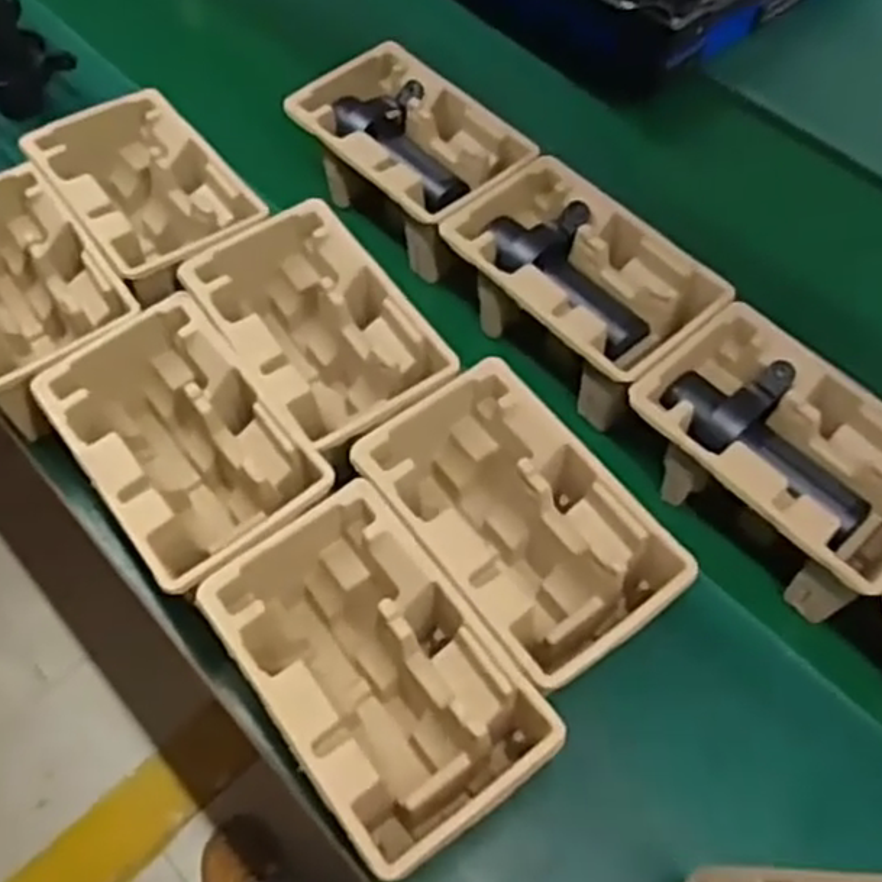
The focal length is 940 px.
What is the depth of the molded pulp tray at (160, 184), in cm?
90.9
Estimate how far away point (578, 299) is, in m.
0.82
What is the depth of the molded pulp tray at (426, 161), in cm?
95.0
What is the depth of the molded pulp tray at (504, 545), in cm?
72.3
